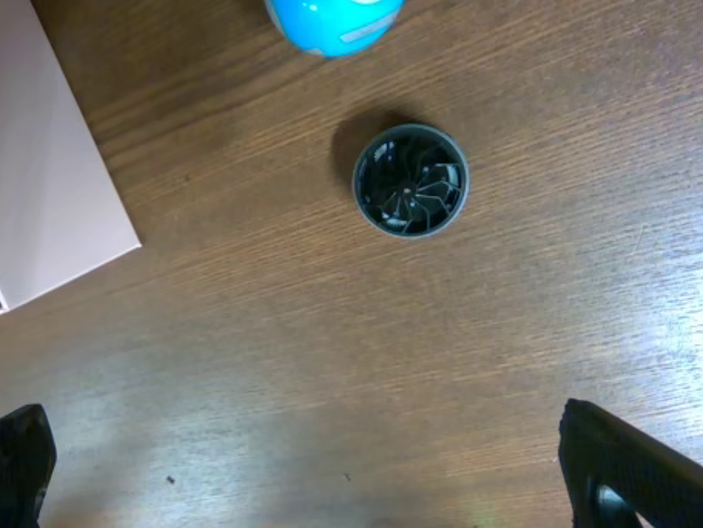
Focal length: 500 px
**Question:** If the hand keeps moving straight where it points, how far until the fingertips are level with the blue ball at column 333, row 10? In centimeters, please. Answer in JSON.
**Answer:** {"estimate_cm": 14.1}

**Question:** left or right for the blue ball at column 333, row 10
Answer in JSON.
**Answer:** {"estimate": "right"}

